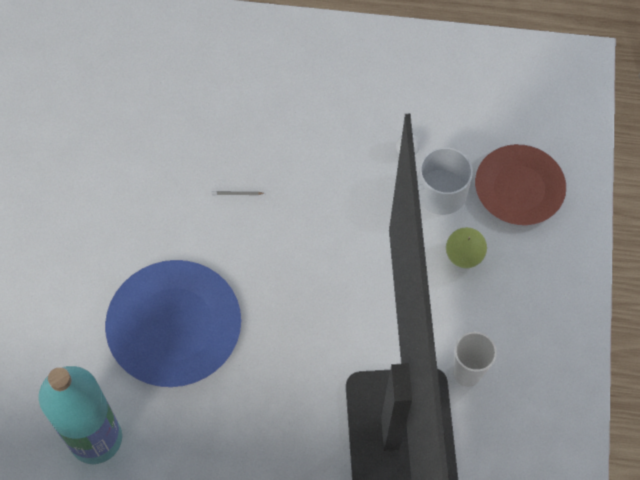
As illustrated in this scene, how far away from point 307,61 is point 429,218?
393 mm

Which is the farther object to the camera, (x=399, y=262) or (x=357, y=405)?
(x=357, y=405)

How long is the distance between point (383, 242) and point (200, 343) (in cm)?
36.5

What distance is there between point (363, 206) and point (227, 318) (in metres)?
0.320

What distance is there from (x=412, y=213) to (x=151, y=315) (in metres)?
0.635

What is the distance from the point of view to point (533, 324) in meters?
2.029

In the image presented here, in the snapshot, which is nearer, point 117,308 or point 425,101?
point 117,308

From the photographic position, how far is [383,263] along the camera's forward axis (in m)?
2.075

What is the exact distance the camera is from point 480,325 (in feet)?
6.652

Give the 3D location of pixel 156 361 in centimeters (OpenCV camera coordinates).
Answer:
(-27.3, 20.3, 199.0)

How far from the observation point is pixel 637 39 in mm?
3070

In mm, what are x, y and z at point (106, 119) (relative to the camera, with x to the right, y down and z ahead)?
(-392, -221, 2192)

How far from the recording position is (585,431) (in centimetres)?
195.1

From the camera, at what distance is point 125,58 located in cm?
224.8

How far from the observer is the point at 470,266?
203.8 centimetres

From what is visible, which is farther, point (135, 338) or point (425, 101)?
point (425, 101)

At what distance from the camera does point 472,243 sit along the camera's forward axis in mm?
2020
